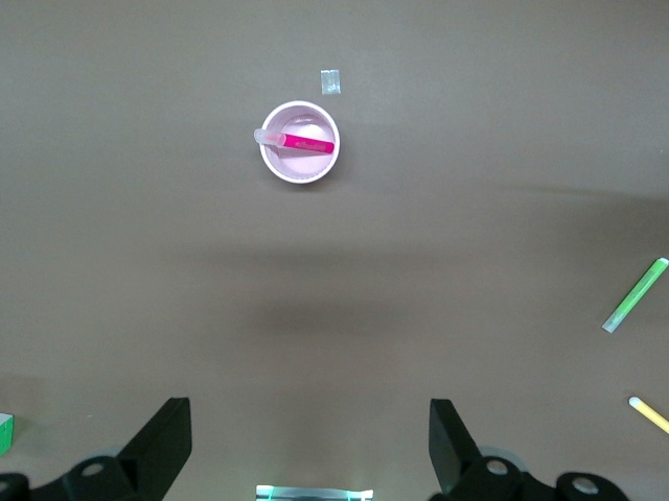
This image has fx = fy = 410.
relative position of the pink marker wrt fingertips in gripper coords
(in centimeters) 7.0 centimeters to the left, 16.7 centimeters up, 29.1 centimeters forward.
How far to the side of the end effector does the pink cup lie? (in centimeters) 3.5 centimeters to the left.
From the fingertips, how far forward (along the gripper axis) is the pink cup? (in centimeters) 38.2 centimeters.
